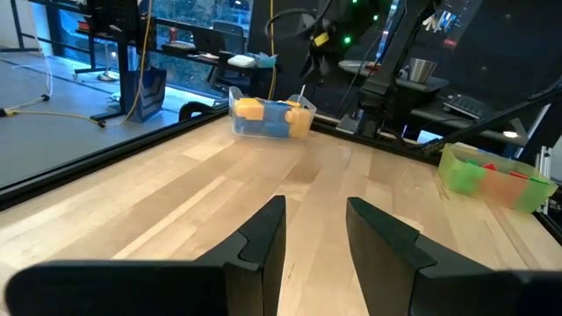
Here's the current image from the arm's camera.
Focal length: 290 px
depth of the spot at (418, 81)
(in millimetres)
roughly 1038 millimetres

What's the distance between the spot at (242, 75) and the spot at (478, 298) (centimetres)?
roughly 258.5 centimetres

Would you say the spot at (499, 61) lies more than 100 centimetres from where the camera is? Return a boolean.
true

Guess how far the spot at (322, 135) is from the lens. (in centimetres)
roughly 74.8 centimetres

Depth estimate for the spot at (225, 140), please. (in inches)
roughly 23.9 inches

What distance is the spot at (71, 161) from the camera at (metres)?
roughly 0.391 metres

